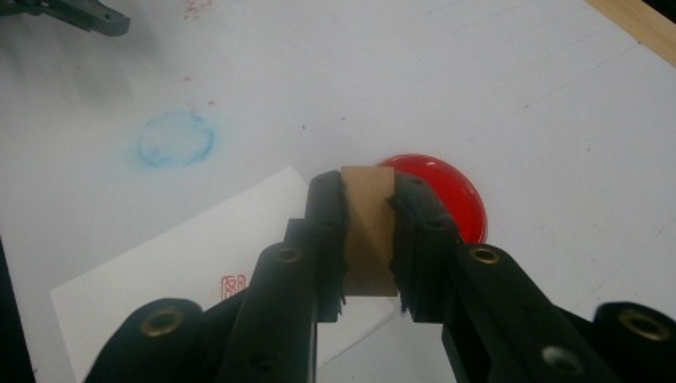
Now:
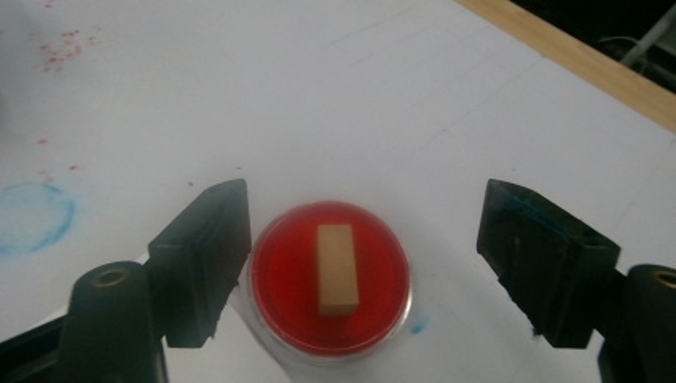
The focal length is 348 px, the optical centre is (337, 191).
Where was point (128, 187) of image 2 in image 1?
[254, 123]
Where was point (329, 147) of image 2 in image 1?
[420, 110]
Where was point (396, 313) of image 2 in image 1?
hidden
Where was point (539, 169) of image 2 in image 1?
[614, 153]
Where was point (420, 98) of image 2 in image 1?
[507, 73]
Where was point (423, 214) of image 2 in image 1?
[499, 178]
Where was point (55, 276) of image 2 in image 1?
[203, 185]
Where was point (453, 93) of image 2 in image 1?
[539, 72]
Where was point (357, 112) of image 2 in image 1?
[448, 81]
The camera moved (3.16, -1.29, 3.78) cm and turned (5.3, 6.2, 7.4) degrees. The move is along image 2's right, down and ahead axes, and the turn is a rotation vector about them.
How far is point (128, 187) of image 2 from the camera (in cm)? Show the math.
Same point in image 1: (254, 123)
Lens distortion: small
Corrected for the turn = (254, 123) rotated by (-5.3, -6.2, -7.4) degrees = (208, 168)
Shift in x = 208 - 128 = 80 px
Pixels from centre = 208 - 337 = -129 px
Depth = (focal length · move right - pixels from centre · move ahead) / shift = (348 · 3.16 - (-129) · 3.78) / 80 = (1099.68 - (-487.62)) / 80 = 1587.3 / 80 = 19.8 cm
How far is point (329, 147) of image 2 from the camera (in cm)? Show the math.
Same point in image 1: (420, 110)
Lens distortion: small
Corrected for the turn = (420, 110) rotated by (-5.3, -6.2, -7.4) degrees = (371, 137)
Shift in x = 371 - 329 = 42 px
Pixels from centre = 371 - 337 = 34 px
Depth = (focal length · move right - pixels from centre · move ahead) / shift = (348 · 3.16 - 34 · 3.78) / 42 = (1099.68 - 128.52) / 42 = 971.16 / 42 = 23.1 cm
